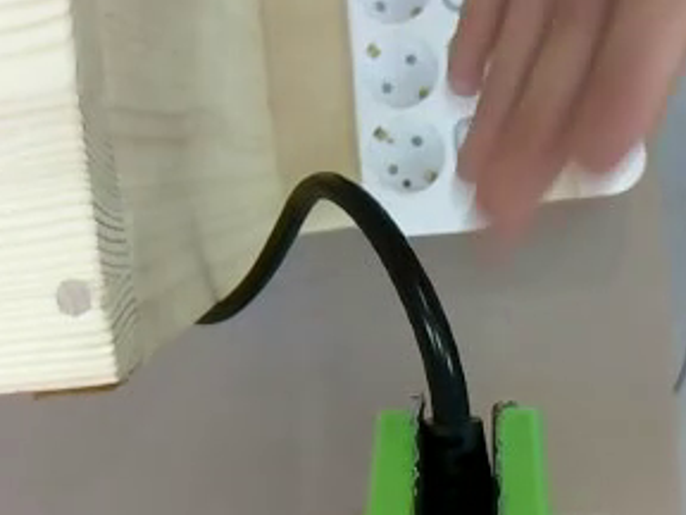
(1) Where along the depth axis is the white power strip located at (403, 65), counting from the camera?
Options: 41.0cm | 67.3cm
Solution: 41.0cm
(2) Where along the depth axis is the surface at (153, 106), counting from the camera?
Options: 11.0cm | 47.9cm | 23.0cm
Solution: 23.0cm
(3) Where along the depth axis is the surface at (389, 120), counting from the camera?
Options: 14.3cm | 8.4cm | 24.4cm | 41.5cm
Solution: 41.5cm
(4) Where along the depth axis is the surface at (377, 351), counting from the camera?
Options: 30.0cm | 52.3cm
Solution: 52.3cm
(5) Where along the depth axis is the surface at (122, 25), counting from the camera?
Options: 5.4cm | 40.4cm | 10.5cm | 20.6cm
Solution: 20.6cm
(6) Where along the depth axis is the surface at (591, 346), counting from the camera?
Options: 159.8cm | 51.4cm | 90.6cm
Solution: 51.4cm
